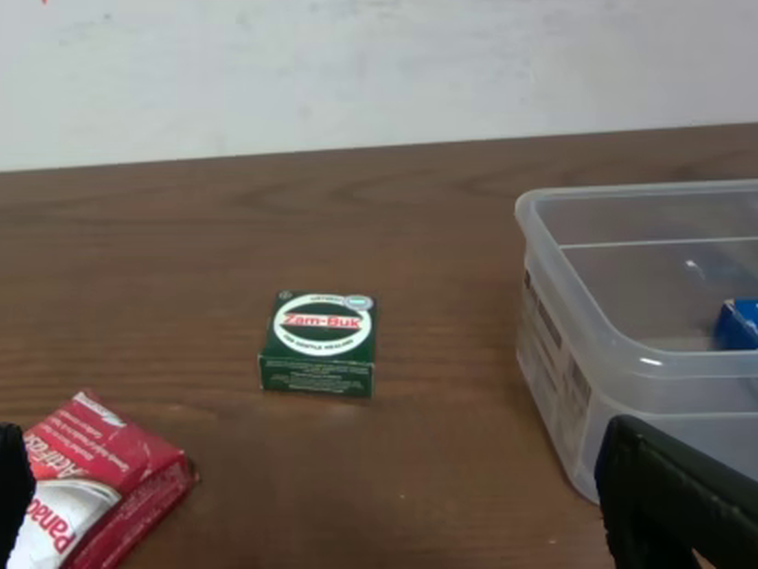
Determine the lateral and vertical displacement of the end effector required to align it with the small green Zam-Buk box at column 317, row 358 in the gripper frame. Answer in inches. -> 0.4 in to the right, 5.0 in down
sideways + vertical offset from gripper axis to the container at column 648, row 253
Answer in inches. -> 7.5 in to the right, 3.1 in down
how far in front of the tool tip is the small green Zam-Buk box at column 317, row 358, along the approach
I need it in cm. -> about 18.9 cm
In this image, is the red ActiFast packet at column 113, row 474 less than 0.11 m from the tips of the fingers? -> no
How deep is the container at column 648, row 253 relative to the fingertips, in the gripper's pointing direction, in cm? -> about 21.8 cm
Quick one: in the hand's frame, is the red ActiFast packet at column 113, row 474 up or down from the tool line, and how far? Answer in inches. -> 4.9 in down
